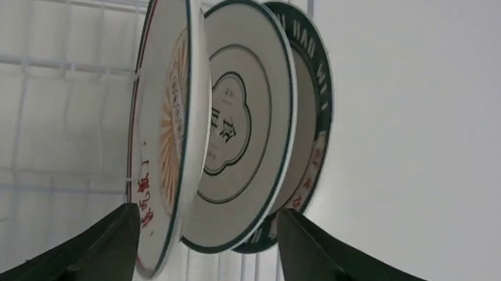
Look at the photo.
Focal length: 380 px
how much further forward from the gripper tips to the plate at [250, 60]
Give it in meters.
approx. 0.125 m

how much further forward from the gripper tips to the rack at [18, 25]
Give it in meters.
approx. 0.239 m

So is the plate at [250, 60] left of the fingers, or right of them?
right

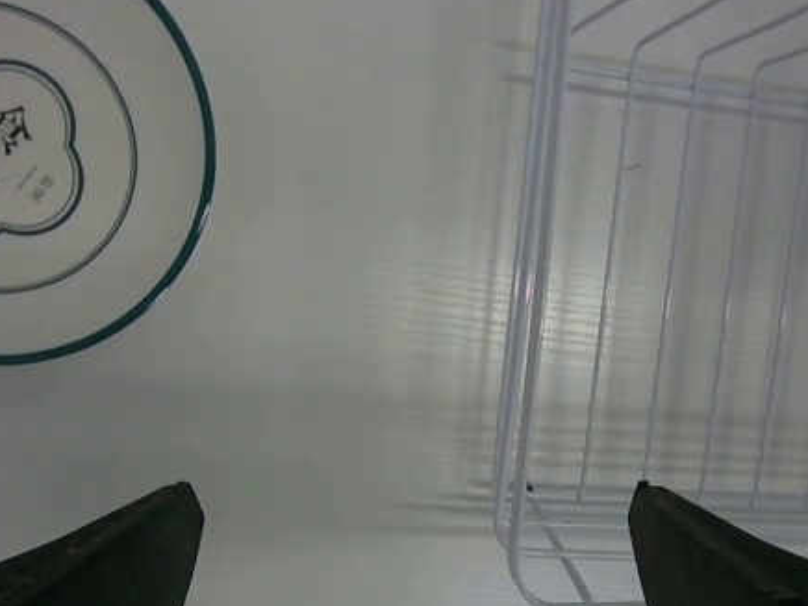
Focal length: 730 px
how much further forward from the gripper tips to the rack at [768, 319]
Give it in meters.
approx. 0.191 m

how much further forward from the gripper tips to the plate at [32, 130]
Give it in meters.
approx. 0.207 m

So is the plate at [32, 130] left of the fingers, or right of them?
left

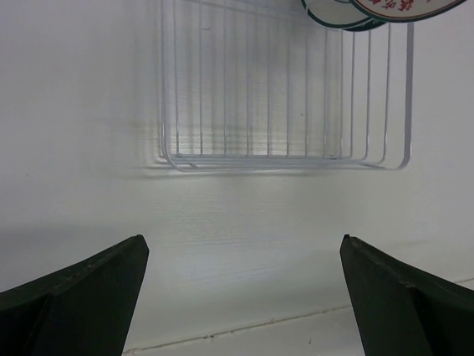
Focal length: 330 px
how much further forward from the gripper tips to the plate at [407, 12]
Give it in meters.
approx. 0.271 m

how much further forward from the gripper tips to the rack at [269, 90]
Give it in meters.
approx. 0.329 m

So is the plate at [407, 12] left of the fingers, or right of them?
right

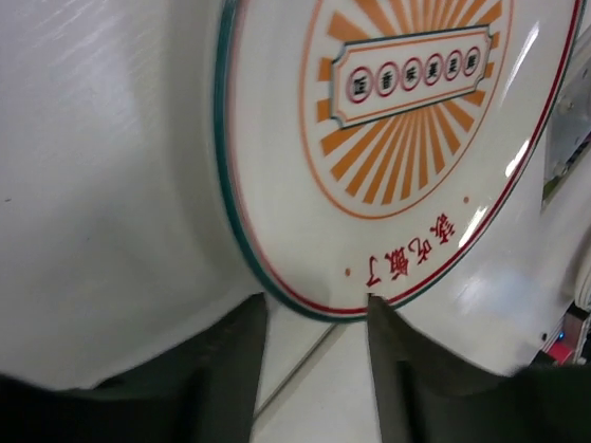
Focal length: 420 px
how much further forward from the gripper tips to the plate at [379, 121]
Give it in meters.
approx. 0.060 m

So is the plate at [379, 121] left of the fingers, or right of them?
right

